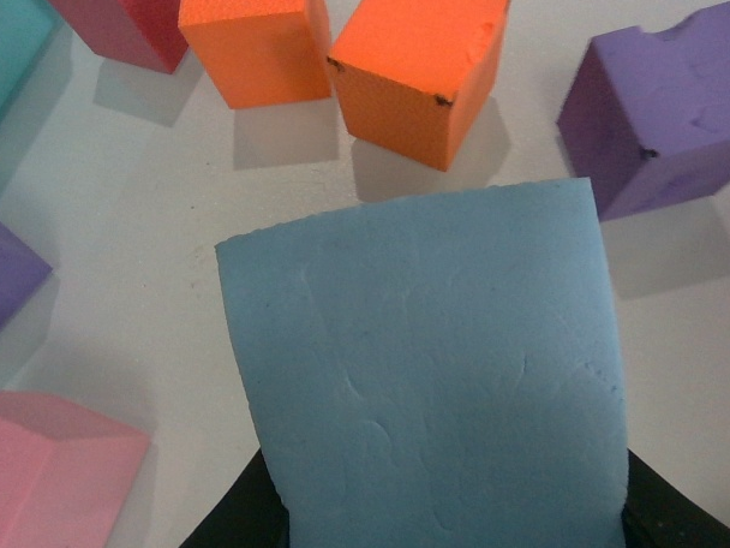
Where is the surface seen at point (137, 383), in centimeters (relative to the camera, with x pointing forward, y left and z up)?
(24.2, 11.5, -5.6)

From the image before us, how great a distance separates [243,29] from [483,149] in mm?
135

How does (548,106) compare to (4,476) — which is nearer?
(4,476)

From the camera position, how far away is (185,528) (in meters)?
0.219

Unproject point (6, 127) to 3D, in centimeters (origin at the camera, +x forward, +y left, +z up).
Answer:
(30.5, 23.0, 9.4)

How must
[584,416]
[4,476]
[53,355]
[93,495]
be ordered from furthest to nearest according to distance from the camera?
[53,355]
[93,495]
[4,476]
[584,416]

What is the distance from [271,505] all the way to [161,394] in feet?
0.647

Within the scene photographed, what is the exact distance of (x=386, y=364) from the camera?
0.217 feet

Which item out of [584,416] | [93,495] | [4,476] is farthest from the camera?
[93,495]

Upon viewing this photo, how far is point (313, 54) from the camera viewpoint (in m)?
0.245

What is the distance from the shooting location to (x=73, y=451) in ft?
0.596

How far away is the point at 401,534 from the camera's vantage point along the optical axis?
65 mm

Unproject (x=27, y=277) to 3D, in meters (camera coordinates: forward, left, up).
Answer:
(0.257, 0.182, -0.002)

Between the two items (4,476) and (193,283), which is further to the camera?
(193,283)

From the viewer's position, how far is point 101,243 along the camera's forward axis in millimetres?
271

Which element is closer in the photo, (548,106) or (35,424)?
(35,424)

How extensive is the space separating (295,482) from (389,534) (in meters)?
0.015

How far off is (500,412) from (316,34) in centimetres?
23.1

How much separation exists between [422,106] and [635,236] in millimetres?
123

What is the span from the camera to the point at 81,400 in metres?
0.242

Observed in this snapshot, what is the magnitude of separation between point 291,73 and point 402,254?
223 millimetres

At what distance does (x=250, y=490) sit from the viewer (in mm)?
67

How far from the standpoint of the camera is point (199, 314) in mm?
250
